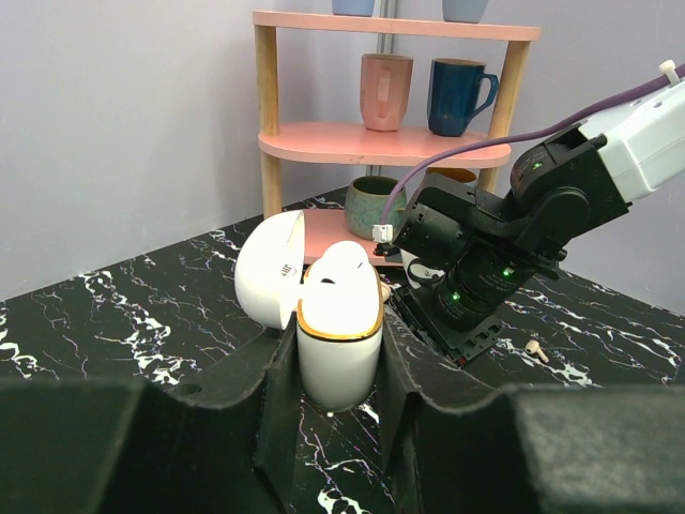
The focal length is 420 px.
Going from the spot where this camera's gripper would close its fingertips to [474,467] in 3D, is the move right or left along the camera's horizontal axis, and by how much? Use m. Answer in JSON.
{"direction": "right", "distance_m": 0.016}

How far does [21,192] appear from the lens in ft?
1.76

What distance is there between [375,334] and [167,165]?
2.145 ft

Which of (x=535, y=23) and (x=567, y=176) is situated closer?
(x=567, y=176)

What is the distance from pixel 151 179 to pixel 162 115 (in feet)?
0.33

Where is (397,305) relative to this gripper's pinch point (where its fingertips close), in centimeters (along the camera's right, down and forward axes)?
(5.7, 2.7, 28.4)

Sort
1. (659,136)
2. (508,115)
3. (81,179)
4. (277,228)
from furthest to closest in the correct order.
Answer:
(508,115) → (81,179) → (659,136) → (277,228)

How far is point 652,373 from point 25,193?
83.7 cm

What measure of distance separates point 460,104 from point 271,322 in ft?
2.07

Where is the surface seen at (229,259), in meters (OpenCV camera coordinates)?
(-0.190, -0.002, 0.695)

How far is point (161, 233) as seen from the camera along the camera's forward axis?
70.7cm

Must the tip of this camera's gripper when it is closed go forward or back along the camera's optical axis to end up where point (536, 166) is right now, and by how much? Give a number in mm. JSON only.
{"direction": "forward", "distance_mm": 159}

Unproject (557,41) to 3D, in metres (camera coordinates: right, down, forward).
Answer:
(0.345, -0.356, 0.669)

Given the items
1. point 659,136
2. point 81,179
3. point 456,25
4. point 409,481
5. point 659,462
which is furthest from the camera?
point 81,179

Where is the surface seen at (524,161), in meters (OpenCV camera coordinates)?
(0.145, -0.080, 0.332)

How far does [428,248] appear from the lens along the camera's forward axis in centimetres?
34.7

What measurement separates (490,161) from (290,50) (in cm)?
40.7

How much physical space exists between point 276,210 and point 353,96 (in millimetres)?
354

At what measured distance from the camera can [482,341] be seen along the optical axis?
16.30 inches

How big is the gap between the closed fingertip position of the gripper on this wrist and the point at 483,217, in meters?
0.22

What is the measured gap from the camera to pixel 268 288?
0.368 feet

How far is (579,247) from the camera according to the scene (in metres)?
0.76

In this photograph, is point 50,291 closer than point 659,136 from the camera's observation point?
No

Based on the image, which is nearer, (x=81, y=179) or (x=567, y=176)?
(x=567, y=176)

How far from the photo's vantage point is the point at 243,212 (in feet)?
2.68

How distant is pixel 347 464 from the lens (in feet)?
1.29

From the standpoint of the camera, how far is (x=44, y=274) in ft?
1.96
